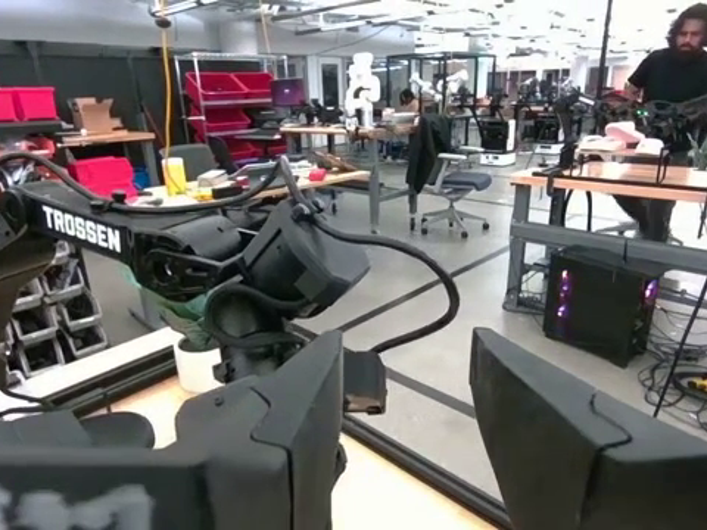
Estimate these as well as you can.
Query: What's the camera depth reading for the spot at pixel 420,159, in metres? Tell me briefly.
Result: The spot at pixel 420,159 sits 4.14 meters from the camera.
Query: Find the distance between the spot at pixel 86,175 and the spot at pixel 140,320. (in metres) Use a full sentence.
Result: The estimated distance from the spot at pixel 140,320 to the spot at pixel 86,175 is 0.97 meters.
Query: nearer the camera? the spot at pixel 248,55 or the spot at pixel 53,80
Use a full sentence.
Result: Comparing the spot at pixel 248,55 and the spot at pixel 53,80, the smaller distance from the camera belongs to the spot at pixel 53,80.
